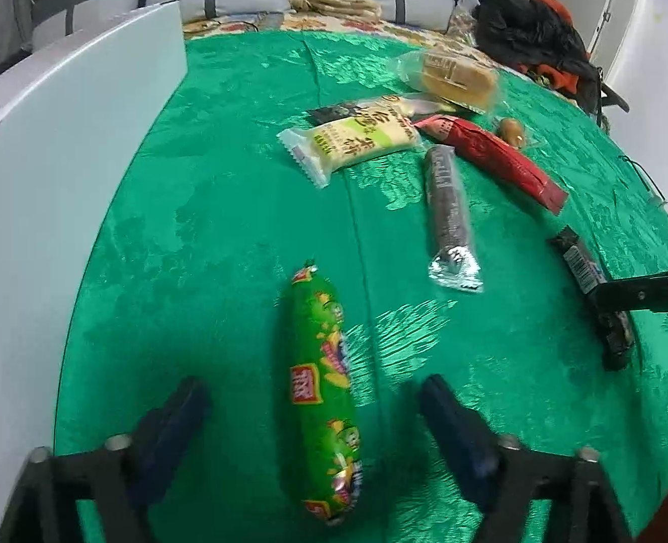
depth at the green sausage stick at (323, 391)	0.099 m
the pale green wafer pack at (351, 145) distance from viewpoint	0.182 m
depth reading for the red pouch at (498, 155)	0.204 m
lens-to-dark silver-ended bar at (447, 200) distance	0.174 m
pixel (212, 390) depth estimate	0.113 m
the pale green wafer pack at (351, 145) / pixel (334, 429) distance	0.158 m
